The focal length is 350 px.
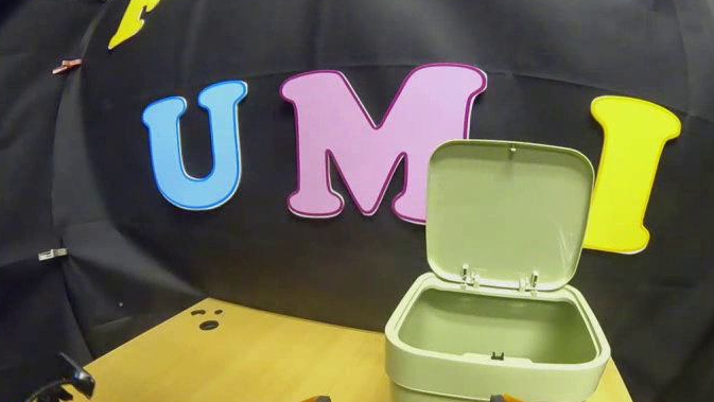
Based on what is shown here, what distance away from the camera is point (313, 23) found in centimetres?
54.4

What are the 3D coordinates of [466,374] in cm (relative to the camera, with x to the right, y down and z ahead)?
(7.7, 14.3, 21.1)

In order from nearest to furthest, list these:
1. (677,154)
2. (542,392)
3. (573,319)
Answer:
(542,392) → (573,319) → (677,154)

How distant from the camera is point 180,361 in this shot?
0.586 metres

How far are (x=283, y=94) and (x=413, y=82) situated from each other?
0.232 m

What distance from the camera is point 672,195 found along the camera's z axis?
38.7 centimetres

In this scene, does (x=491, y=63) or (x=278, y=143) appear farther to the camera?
(x=278, y=143)

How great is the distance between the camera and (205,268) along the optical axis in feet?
2.691

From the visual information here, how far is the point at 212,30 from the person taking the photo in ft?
1.932

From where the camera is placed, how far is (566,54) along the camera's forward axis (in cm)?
41.2

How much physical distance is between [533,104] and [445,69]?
0.146 meters

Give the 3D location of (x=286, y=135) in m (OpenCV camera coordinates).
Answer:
(-0.130, -0.139, 0.616)

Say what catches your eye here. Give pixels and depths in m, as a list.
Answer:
- green garbage bin (497, 386): 0.200 m

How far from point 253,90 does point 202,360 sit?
620mm

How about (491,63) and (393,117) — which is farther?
(393,117)

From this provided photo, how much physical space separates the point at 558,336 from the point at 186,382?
64.6 cm

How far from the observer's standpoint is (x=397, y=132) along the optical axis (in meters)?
0.542

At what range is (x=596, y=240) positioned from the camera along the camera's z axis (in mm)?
460
